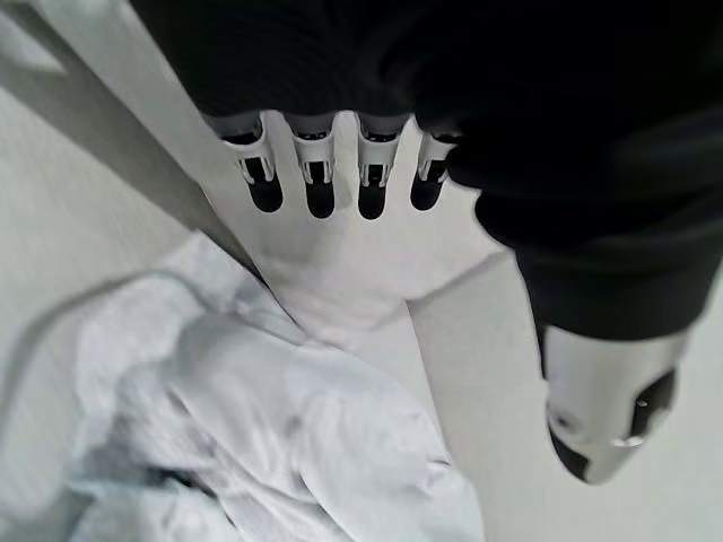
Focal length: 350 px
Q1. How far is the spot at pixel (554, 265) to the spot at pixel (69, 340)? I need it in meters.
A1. Going straight from the spot at pixel (554, 265) to the spot at pixel (69, 340) covers 0.209m.

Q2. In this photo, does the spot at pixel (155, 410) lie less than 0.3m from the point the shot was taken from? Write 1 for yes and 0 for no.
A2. 1

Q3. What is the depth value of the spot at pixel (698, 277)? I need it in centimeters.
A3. Seen from the camera, the spot at pixel (698, 277) lies at a depth of 5.6cm.

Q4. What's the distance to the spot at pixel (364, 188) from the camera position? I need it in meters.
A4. The distance between the lens and the spot at pixel (364, 188) is 0.179m.

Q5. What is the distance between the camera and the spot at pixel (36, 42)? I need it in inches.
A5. From the lens, the spot at pixel (36, 42) is about 6.6in away.

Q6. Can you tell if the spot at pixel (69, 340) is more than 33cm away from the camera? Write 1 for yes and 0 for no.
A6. 0

